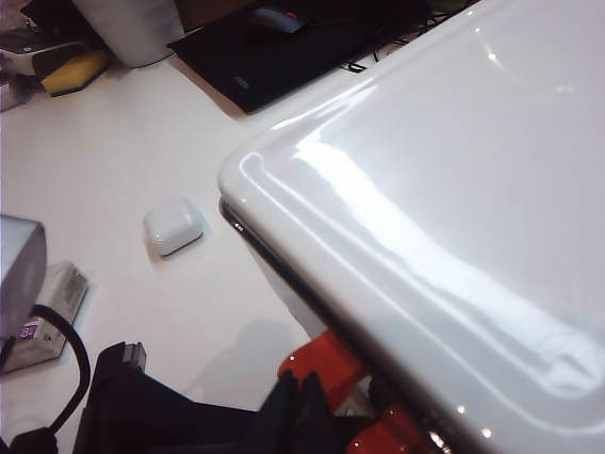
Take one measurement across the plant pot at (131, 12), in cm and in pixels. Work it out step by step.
Real size ~ 13.0 cm
Edges: (99, 34), (173, 5)
Size in pixels = sqrt((173 - 99)**2 + (34 - 5)**2) = 79 px
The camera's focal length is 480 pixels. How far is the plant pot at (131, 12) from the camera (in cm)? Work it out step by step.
Distance = focal length * real size / size in pixels = 480 * 13.0 / 79 = 79.0 cm
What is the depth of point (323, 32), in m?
0.634
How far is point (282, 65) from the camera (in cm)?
58.5
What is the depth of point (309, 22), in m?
0.667
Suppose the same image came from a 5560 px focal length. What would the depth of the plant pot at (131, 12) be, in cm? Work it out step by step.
Distance = focal length * real size / size in pixels = 5560 * 13.0 / 79 = 914.9 cm
